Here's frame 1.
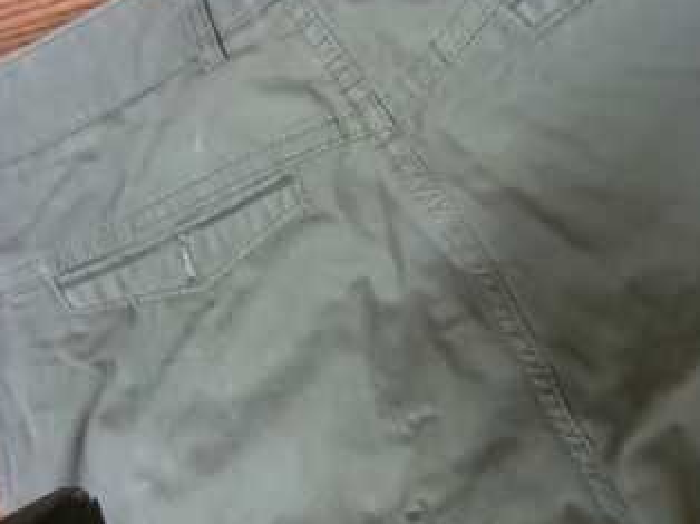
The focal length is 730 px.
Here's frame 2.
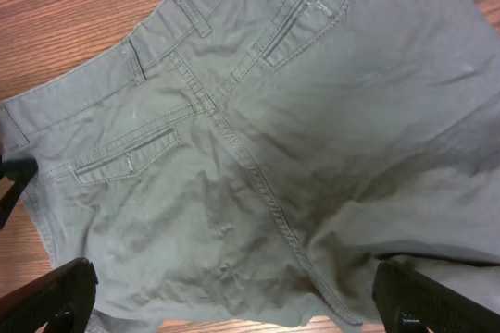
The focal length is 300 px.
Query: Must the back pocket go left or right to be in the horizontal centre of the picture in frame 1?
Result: right
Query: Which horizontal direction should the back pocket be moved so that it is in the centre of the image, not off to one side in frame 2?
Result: right
